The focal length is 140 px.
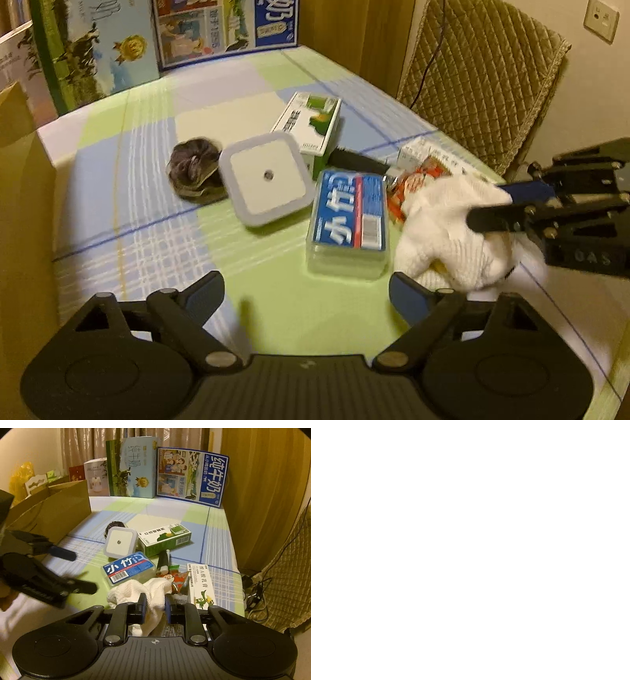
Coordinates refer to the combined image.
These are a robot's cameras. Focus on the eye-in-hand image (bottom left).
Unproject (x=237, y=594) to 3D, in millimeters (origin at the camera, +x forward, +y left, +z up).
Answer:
(234, -151, -59)

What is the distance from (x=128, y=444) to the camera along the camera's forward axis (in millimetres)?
419

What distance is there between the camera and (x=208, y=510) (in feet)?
1.636

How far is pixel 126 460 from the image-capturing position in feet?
1.547

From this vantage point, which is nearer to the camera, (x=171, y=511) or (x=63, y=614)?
(x=63, y=614)

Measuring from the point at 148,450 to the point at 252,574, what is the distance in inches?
35.46

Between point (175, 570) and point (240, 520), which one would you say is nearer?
point (175, 570)

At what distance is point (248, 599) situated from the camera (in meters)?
0.534

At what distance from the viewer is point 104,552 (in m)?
0.284

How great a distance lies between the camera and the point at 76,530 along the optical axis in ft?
1.271

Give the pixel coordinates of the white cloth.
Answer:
(136, 593)

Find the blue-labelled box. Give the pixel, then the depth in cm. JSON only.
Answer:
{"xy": [129, 570], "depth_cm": 23.2}

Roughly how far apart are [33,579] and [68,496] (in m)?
0.321

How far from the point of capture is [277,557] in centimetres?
55.1

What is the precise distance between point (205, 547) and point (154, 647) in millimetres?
311

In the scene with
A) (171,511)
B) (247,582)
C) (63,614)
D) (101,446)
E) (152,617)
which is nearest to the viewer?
(152,617)

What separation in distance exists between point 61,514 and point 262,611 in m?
0.870

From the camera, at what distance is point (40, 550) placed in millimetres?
169

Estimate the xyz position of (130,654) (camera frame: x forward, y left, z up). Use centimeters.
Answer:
(4.8, 1.0, -3.6)
